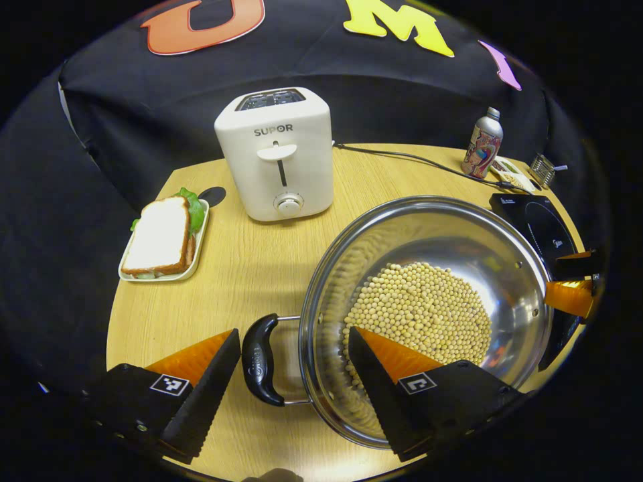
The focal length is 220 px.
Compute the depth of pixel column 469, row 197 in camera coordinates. 0.308 m.
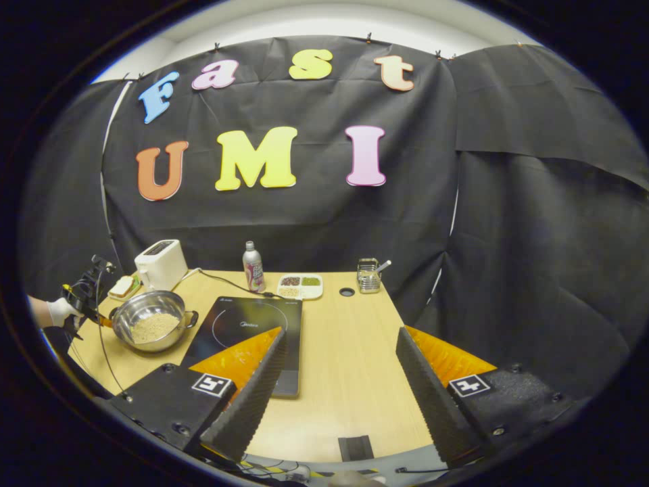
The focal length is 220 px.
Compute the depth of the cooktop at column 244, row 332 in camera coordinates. 0.479 m.
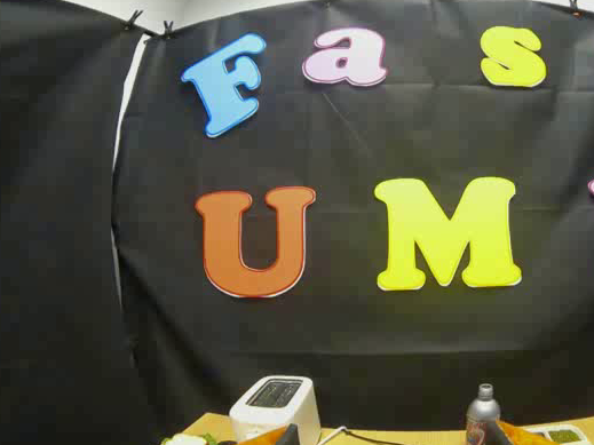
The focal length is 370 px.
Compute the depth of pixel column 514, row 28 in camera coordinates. 0.812 m.
